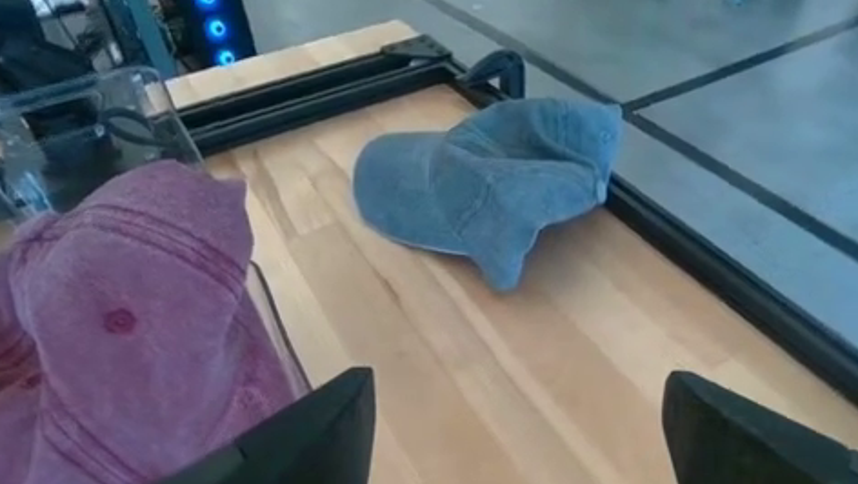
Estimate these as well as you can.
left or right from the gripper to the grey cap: left
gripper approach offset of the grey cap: 31.8 cm
